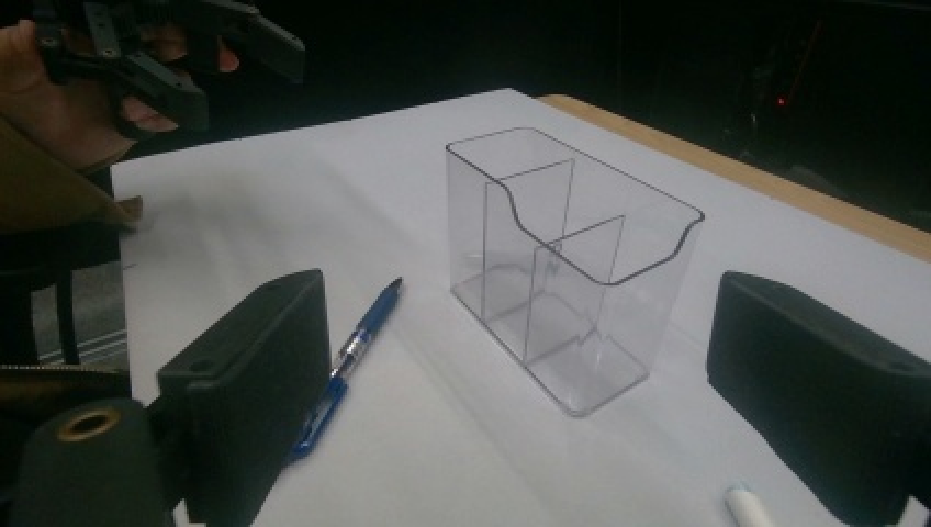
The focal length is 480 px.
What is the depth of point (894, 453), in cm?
6.0
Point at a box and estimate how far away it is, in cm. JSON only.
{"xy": [574, 238], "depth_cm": 23.1}
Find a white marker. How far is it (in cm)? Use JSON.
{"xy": [745, 503], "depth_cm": 19.4}
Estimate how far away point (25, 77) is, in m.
0.269
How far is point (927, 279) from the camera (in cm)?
33.6
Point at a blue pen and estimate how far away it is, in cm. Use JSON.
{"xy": [369, 323], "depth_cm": 28.0}
